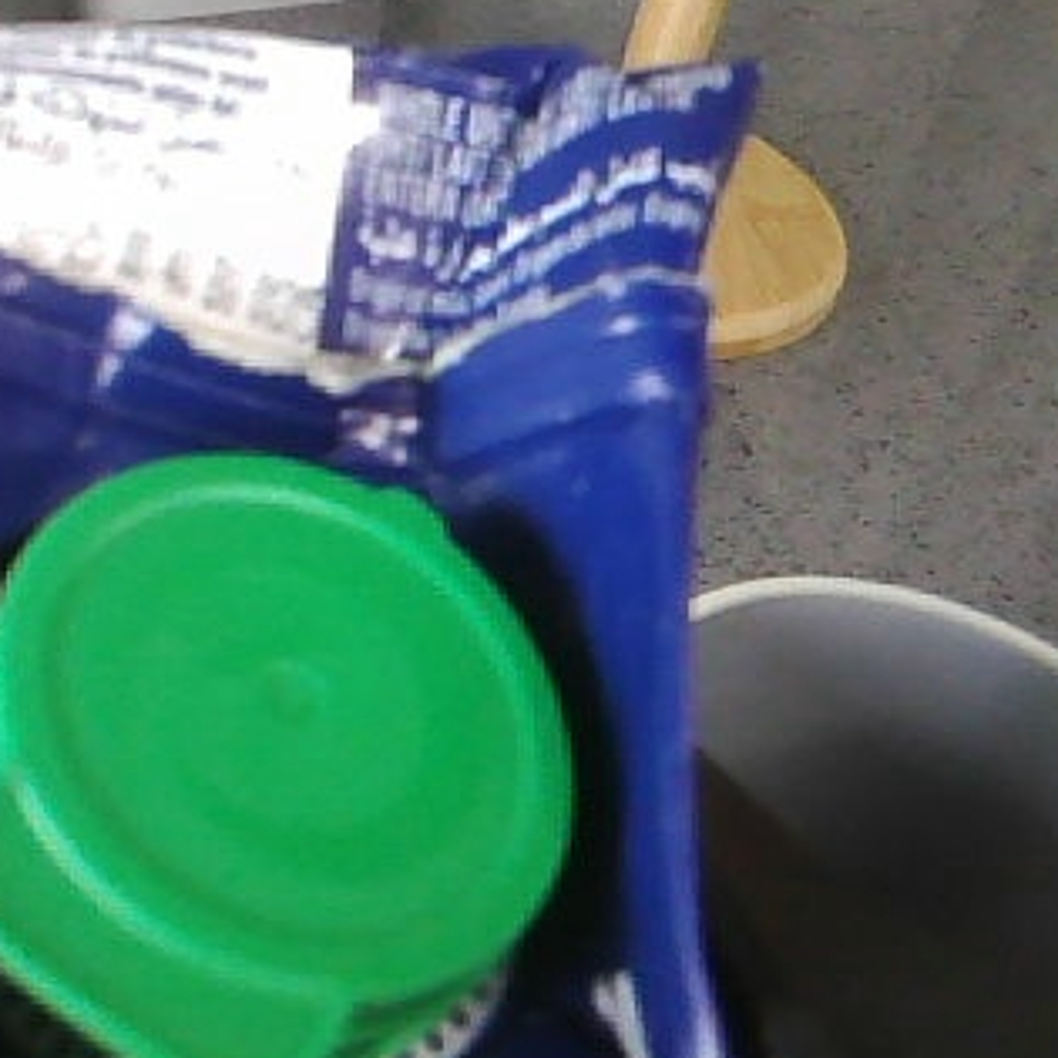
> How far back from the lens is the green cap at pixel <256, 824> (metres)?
I'd say 0.080 meters.
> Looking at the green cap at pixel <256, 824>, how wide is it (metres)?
I'd estimate 0.030 meters.
